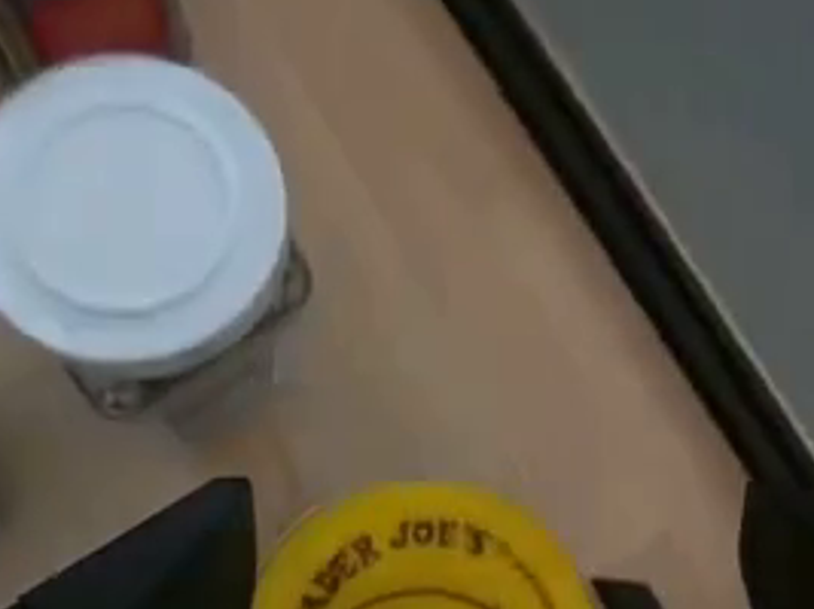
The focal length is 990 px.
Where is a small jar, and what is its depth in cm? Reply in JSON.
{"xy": [126, 220], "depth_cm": 13.3}
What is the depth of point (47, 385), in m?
0.233
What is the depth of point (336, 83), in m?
0.414
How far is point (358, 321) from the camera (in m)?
0.247
